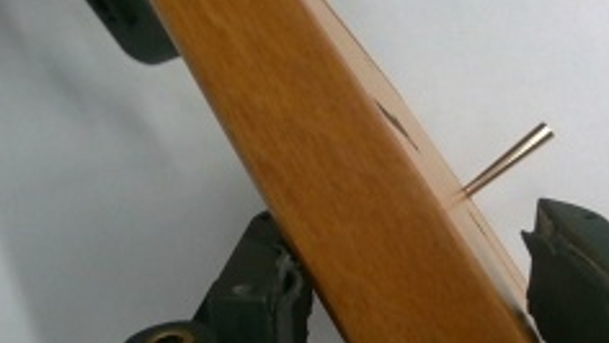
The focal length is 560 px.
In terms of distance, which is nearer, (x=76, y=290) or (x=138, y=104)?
(x=76, y=290)

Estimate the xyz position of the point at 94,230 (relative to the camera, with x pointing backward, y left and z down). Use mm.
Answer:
(-204, 72, 21)

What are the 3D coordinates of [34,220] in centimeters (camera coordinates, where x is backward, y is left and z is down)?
(-20.1, 9.0, 1.7)

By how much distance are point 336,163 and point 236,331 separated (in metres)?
0.027

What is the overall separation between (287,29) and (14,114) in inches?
6.52

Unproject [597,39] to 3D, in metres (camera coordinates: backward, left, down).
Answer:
(-0.342, -0.186, -0.084)

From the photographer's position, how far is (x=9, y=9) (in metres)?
0.240

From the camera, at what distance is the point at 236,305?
7.1 cm

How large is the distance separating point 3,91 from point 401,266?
0.195m

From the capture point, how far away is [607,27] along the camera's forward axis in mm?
352

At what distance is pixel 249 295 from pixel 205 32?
41 mm

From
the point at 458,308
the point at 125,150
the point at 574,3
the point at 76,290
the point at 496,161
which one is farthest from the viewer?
the point at 574,3

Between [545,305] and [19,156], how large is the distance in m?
0.188

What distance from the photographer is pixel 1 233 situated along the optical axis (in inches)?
7.73

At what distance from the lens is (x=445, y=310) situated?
0.074m

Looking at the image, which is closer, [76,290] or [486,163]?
[76,290]

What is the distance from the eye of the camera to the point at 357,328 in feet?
0.246

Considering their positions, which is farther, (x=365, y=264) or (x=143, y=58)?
(x=143, y=58)

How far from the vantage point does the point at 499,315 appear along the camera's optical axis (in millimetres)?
72

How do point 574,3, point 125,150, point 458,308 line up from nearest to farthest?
point 458,308 < point 125,150 < point 574,3

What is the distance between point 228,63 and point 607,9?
361mm

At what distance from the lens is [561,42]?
33.0 centimetres

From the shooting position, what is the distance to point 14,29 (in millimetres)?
236
